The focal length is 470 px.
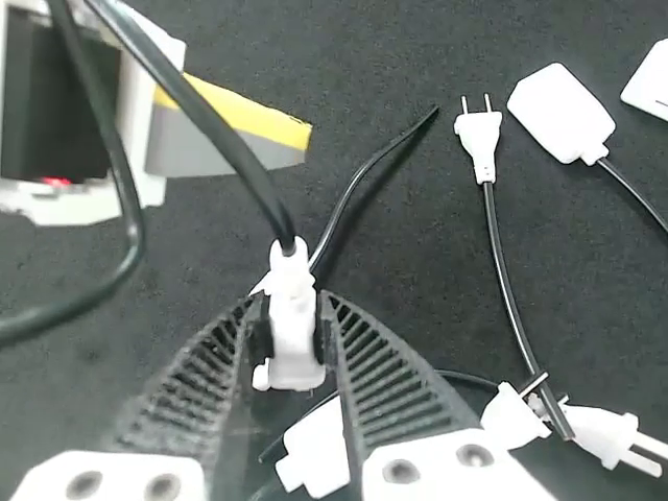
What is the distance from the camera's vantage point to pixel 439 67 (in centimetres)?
29.1

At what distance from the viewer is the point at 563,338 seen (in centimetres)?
21.6

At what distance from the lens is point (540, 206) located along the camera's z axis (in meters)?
0.25

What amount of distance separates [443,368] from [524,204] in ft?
0.32

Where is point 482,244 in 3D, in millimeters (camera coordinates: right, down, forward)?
(71, -3, 239)

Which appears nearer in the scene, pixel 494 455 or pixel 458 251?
pixel 494 455

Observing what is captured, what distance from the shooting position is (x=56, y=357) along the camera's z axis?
229 millimetres

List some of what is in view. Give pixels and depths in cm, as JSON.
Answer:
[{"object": "white two-prong plug", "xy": [287, 338], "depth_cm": 12.6}]

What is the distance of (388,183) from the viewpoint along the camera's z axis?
25.9 centimetres

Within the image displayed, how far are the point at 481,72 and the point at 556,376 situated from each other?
181 mm

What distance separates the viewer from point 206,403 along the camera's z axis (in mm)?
90

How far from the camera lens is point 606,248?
233 millimetres

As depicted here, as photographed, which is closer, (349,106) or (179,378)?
(179,378)

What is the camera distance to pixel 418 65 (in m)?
0.29

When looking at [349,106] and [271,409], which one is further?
[349,106]

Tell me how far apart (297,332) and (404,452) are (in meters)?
0.05

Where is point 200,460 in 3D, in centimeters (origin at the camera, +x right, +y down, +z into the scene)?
(-2.3, 3.5, 7.8)

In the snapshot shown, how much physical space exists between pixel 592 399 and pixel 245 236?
0.18 meters
